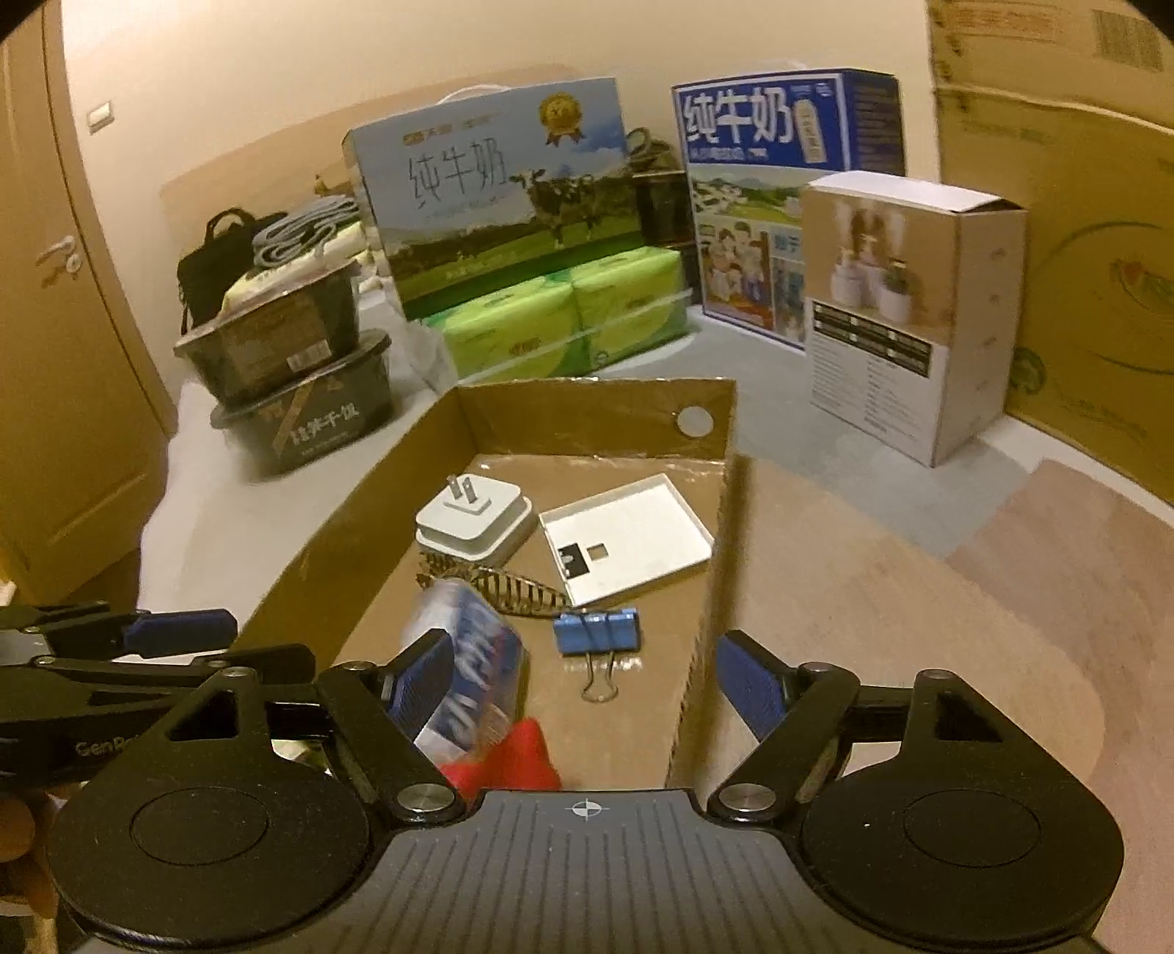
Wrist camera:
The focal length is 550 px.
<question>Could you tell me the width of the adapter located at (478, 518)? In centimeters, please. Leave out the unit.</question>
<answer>6.9</answer>
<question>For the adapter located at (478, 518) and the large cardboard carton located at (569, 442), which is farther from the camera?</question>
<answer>large cardboard carton</answer>
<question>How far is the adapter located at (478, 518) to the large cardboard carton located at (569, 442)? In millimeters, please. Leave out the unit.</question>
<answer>107</answer>
